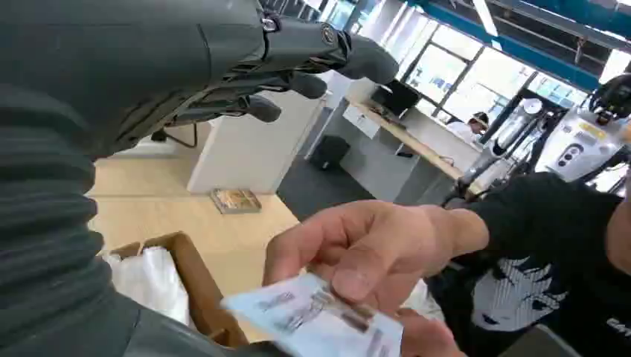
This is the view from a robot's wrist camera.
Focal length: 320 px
Q: Looking at this photo, what's the depth of point x=172, y=142? Measure in inches. Just the number.
A: 23.8
Q: Estimate the distance between the camera and point x=190, y=143. Measure in inches. Just the number.
A: 25.1
Q: Any idea how far point x=172, y=142 is from point x=190, y=143? Measure in inches. Just the number.
A: 1.5
